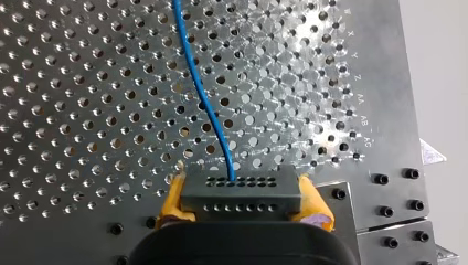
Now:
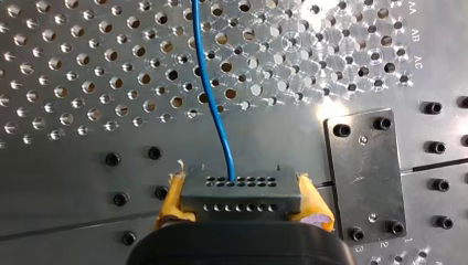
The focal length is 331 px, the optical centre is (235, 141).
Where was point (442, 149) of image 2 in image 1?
[390, 213]
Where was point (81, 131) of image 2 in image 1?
[90, 206]
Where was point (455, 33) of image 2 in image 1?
[397, 118]
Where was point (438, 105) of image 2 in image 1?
[385, 177]
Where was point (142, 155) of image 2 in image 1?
[141, 224]
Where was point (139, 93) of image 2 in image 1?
[138, 173]
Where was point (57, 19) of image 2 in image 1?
[71, 116]
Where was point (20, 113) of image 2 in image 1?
[40, 192]
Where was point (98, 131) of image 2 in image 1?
[105, 206]
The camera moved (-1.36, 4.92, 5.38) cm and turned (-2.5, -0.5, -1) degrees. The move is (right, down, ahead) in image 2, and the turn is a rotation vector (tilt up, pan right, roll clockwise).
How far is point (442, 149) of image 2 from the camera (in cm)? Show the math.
Match in image 1: (390, 213)
Lens distortion: small
With the camera's turn undone = (390, 213) rotated by (2.5, 0.5, 1) degrees = (391, 201)
Disparity in y = 201 - 149 = 52 px
Pixels from centre = 201 - 141 = 60 px
Depth = (focal length * move down - pixels from centre * move ahead) / disparity = (331 * 4.92 - 60 * 5.38) / 52 = (1628.52 - 322.8) / 52 = 1305.72 / 52 = 25.1 cm
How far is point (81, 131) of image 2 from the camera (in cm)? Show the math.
Match in image 1: (90, 206)
Lens distortion: small
With the camera's turn undone = (90, 206) rotated by (2.5, 0.5, 1) degrees = (94, 188)
Disparity in y = 188 - 131 = 57 px
Pixels from centre = 188 - 141 = 47 px
Depth = (focal length * move down - pixels from centre * move ahead) / disparity = (331 * 4.92 - 47 * 5.38) / 57 = (1628.52 - 252.86) / 57 = 1375.66 / 57 = 24.1 cm
